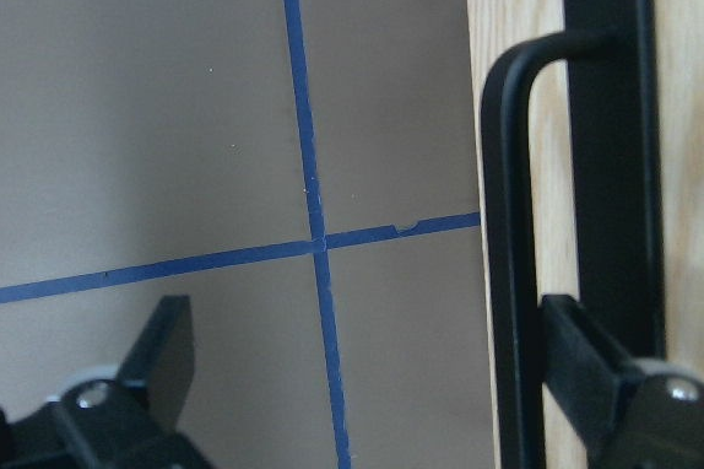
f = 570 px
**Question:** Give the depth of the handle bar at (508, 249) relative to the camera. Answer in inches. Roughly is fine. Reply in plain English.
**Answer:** 5 inches, roughly.

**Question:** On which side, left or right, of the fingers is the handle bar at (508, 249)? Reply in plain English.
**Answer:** Looks like right.

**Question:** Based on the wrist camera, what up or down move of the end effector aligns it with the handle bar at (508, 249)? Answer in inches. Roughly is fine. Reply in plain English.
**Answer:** Should be 1 inch up.

